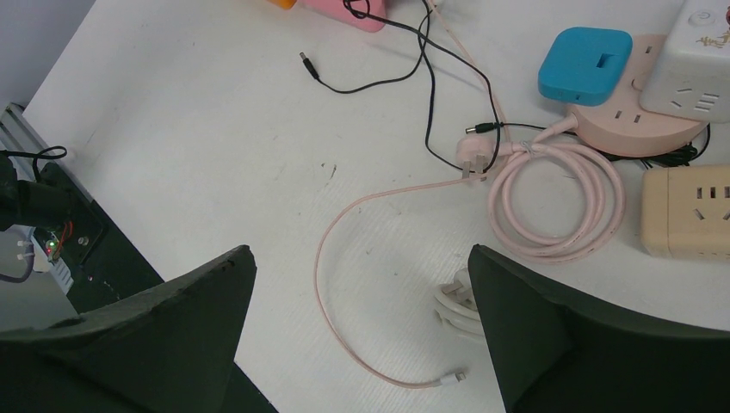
Query: Scanning this photo from bottom to top, which of the beige cube socket or the blue adapter do you reach last?
Result: The blue adapter
Query: Reading the picture upward from its lower edge, which comes last, the beige cube socket or the blue adapter?
Result: The blue adapter
Query: Turned upside down, would this picture show the beige cube socket on the gripper's right?
Result: No
